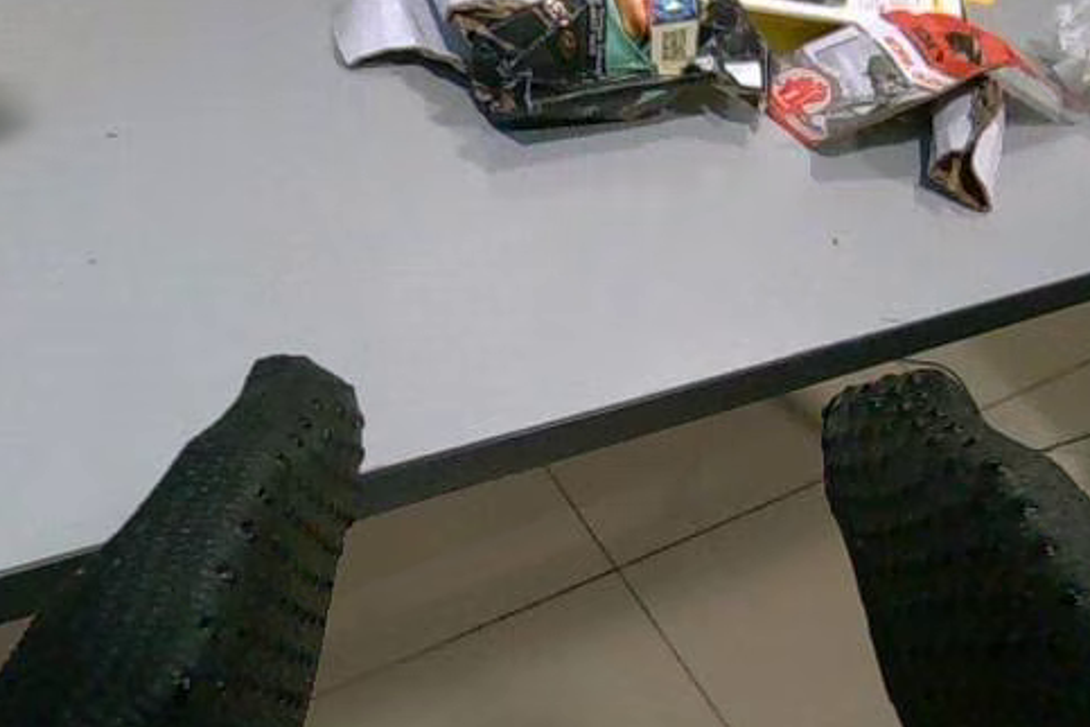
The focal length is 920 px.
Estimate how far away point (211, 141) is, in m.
0.278
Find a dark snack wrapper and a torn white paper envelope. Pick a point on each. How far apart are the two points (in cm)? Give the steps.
Dark snack wrapper: at (610, 46), depth ≈ 31.3 cm
Torn white paper envelope: at (400, 10), depth ≈ 33.9 cm
Gap across the image ≈ 7.8 cm
Depth gap = 33.9 - 31.3 = 2.6 cm
Total distance = sqrt(gap across the image^2 + depth gap^2) = sqrt(7.8^2 + 2.6^2) = 8.2 cm
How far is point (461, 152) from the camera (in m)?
0.298
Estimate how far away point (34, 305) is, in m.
0.215
